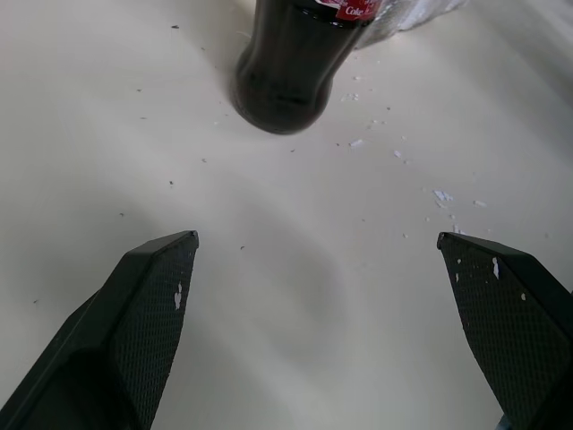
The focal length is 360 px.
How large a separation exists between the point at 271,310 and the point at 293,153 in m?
0.090

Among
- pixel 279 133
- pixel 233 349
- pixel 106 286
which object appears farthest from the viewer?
pixel 279 133

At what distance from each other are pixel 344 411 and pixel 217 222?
3.79 inches

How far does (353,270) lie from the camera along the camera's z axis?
174 mm

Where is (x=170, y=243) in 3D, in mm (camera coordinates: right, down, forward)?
(-28, 6, 86)

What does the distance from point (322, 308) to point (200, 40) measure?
0.175 m

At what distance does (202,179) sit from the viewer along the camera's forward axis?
0.562 ft

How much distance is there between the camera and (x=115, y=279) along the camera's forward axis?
69 mm

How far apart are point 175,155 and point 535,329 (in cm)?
15.6

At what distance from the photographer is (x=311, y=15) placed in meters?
0.139

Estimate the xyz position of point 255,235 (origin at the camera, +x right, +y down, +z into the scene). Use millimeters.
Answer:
(-14, 9, 166)

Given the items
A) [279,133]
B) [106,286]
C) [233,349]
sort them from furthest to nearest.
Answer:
[279,133], [233,349], [106,286]

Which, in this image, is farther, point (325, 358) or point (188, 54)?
point (188, 54)

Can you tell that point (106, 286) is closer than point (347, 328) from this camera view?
Yes

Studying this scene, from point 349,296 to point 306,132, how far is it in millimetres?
100

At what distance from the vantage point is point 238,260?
15.7 cm

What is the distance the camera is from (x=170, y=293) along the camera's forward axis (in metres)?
0.081

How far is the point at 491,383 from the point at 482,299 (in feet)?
0.059

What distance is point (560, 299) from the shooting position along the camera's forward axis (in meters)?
0.063

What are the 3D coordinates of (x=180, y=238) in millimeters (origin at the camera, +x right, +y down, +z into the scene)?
(-27, 6, 92)

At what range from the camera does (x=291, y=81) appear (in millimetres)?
176

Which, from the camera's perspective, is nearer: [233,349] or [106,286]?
[106,286]

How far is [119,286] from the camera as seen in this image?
6.7cm
